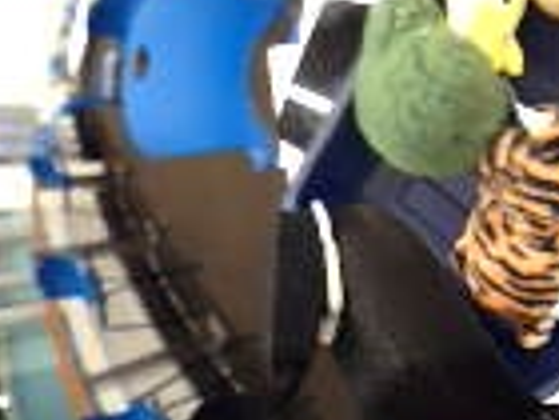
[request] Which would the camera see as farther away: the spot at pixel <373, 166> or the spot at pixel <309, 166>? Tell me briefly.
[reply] The spot at pixel <373, 166> is deeper.
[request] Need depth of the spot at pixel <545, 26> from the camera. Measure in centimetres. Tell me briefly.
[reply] 16.7 centimeters or so.
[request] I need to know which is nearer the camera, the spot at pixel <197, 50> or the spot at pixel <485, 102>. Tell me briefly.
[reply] The spot at pixel <485, 102> is nearer.
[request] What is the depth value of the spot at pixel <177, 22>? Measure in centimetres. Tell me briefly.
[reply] 57.4 centimeters, roughly.
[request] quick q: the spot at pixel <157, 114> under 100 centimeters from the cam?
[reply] Yes.
